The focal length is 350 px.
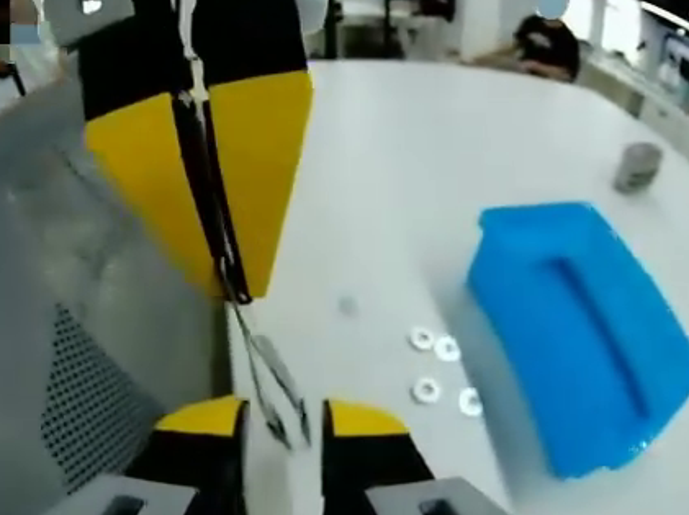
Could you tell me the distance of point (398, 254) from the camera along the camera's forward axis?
250 millimetres

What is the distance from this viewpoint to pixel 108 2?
1.82 inches

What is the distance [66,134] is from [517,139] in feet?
1.665

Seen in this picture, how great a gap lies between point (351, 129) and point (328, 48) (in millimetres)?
575

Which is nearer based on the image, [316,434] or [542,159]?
[316,434]

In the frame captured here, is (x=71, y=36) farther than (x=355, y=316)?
No

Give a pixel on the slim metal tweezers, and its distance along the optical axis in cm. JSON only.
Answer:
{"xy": [259, 376], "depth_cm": 17.4}

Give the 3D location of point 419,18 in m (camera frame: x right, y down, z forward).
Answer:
(0.520, -1.397, 1.689)

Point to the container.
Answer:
(581, 335)

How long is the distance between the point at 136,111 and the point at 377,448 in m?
0.093

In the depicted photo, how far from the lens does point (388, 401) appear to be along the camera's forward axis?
17.2cm

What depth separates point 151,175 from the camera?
0.057 m

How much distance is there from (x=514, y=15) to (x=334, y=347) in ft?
13.138

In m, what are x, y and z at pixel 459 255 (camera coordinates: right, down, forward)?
(0.087, 0.000, 0.254)

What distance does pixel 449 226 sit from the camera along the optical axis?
0.278 meters

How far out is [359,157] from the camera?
348 mm

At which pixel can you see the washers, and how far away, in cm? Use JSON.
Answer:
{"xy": [427, 388], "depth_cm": 17.8}

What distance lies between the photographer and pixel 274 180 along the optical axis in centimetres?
6.1

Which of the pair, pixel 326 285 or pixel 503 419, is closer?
pixel 503 419

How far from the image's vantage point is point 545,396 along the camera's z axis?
0.503 feet
